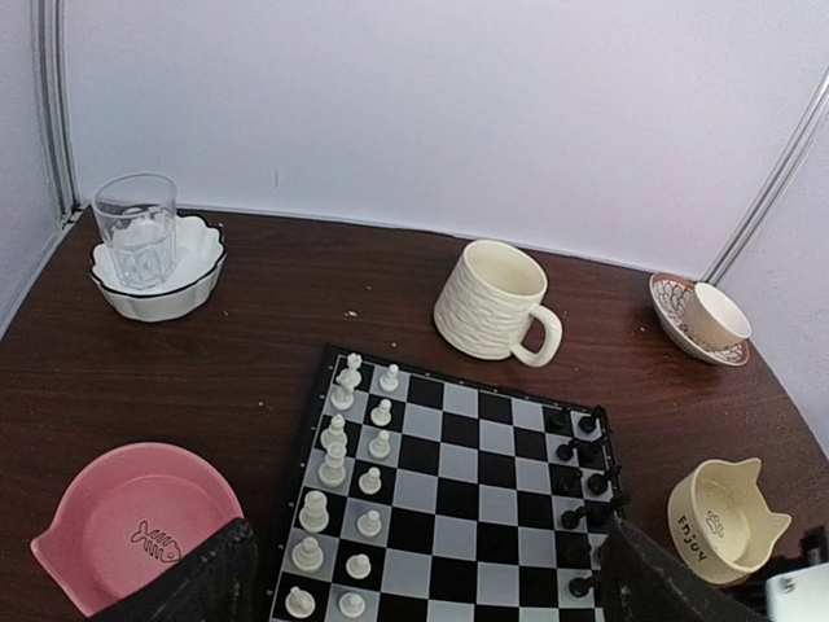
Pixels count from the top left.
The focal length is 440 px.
- side-to-side offset of the pink bowl at 124,537 from fingertips
(Unit: m) Reply in plain English.
- For the pink bowl at 124,537: 0.198 m to the left.
- Tell me how far the end effector's fingertips are from the ribbed cream mug. (Unit: m) Reply in plain English.
- It measures 0.315 m.
- Check whether the cream bowl at 727,520 sits less than 0.2 m away from the jaw tips. (Y/N)
- N
- Suppose you drive the end effector forward by 0.04 m. Would you still come up short of the pink bowl at 124,537? (Y/N)
- Y
- I want to point straight at the pink bowl at 124,537. In my camera view, up or down? Reply in plain English.
- It's down.
